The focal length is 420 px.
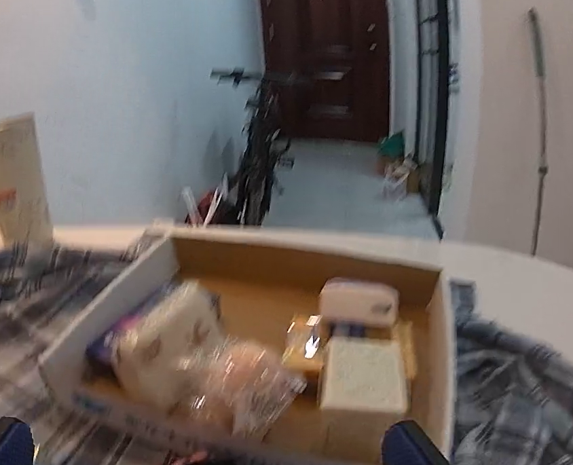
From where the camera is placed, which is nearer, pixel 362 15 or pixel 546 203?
pixel 546 203

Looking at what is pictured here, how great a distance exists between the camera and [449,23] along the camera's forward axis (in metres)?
2.080

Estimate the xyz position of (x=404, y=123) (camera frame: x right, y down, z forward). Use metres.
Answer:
(1.012, -0.934, 3.364)

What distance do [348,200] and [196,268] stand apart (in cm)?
245.1

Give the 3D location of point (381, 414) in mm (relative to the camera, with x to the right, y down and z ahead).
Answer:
(48, 84, 183)

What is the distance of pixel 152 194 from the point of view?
1.740 metres

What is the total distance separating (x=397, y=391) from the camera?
19.4 centimetres

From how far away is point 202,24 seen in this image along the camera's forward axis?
2234 millimetres

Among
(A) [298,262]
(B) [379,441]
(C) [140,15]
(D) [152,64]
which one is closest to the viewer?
(B) [379,441]

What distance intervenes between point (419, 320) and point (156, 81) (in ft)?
5.617

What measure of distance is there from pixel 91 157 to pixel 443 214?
6.613 feet

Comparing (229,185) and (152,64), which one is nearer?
(152,64)

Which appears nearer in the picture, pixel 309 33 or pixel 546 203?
pixel 546 203

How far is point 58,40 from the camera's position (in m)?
1.019

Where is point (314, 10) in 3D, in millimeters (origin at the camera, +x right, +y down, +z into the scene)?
(362, -2150, 3641)

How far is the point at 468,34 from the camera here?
1.327m

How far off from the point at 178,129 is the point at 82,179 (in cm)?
86.4

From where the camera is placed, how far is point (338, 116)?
4.048 metres

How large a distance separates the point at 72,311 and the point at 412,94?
3194 mm

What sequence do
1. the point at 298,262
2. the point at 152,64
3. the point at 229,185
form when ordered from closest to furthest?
the point at 298,262 → the point at 152,64 → the point at 229,185

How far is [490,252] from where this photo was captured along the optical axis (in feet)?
1.541

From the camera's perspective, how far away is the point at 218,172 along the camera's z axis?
267.0cm

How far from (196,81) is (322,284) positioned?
2.116 meters
